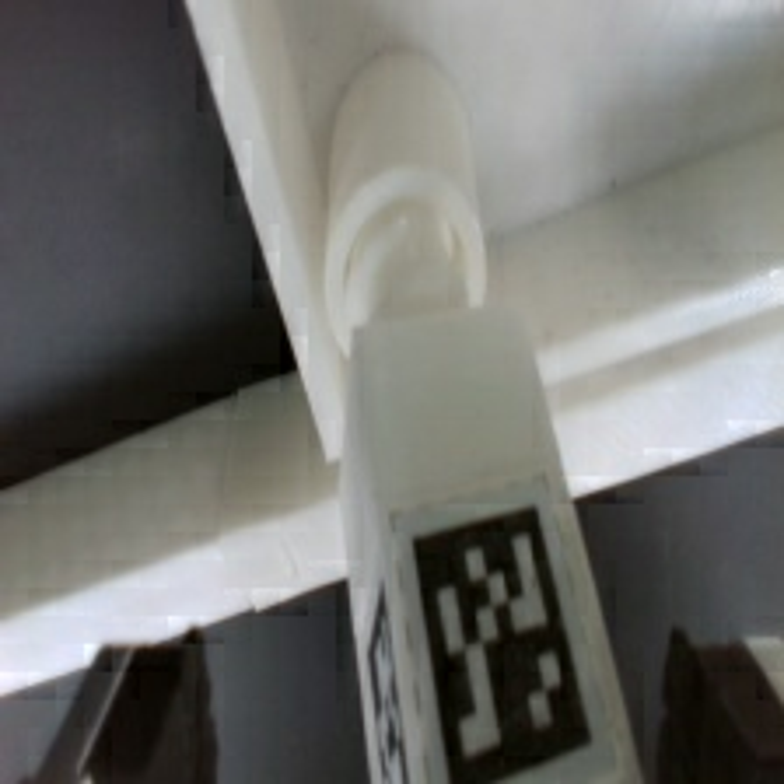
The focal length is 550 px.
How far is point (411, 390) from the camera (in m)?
0.090
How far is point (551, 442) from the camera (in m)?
0.090
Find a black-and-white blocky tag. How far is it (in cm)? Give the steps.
Pixel: (509, 691)
Endpoints: (431, 663), (564, 632)
Span in the image = √((564 - 431)² + (663 - 632)²) = 137 px
Physical span ≈ 2.0 cm
Distance from the camera = focal length × physical span / span in the image = 550 × 2.0 / 137 = 8.0 cm
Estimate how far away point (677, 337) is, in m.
0.125
